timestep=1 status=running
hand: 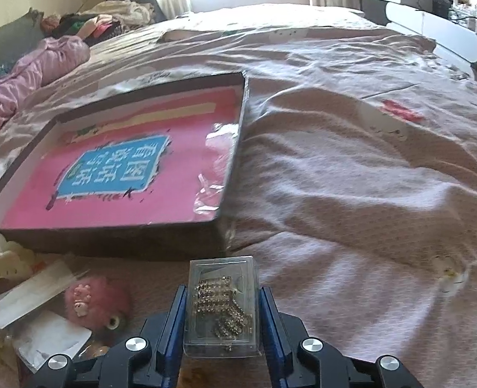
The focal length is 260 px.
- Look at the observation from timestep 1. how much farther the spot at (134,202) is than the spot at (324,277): 7.1 cm
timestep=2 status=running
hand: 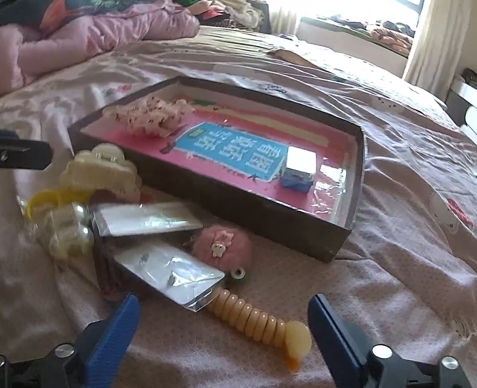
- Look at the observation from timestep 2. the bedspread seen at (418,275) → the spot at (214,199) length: 18.8 cm
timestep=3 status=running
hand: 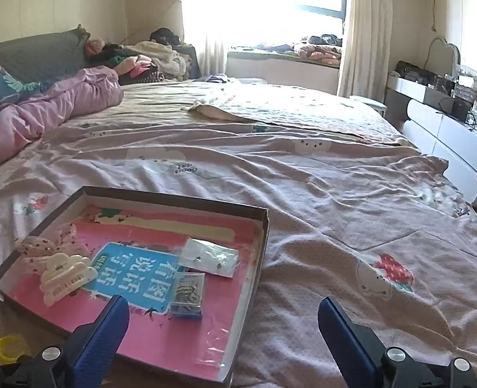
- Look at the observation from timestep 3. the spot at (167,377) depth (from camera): 16.4 cm
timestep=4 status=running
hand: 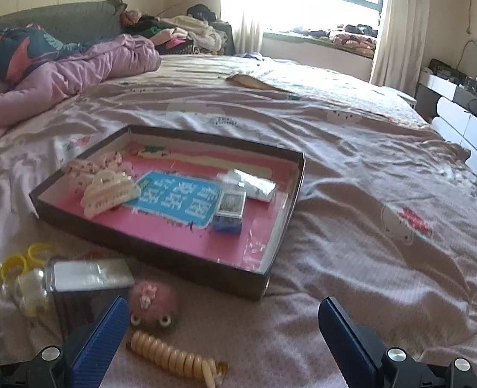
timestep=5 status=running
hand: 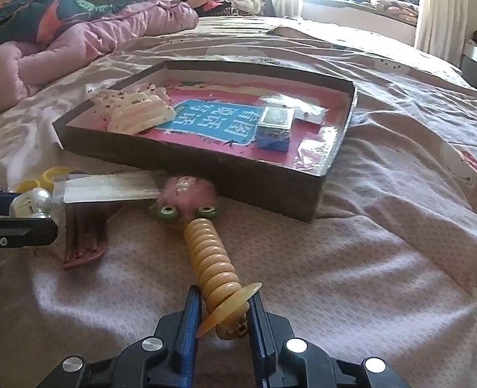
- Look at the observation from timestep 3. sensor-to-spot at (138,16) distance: 238.2 cm
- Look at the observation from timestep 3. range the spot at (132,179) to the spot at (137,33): 288.2 cm
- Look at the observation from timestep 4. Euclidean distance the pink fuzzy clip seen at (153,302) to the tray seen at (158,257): 4.9 cm
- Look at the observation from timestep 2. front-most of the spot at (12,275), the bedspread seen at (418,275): the spot at (12,275)
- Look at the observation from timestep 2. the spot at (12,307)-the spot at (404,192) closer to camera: the spot at (12,307)
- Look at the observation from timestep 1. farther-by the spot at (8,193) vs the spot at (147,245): 9.5 cm
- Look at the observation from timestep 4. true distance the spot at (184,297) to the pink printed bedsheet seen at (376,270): 19.1 cm
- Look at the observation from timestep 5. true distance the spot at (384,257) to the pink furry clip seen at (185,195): 12.9 cm
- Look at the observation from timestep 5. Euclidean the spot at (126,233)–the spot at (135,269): 3.2 cm
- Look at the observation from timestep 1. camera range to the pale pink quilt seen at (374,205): 14.9 cm
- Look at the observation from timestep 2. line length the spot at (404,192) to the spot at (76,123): 39.9 cm
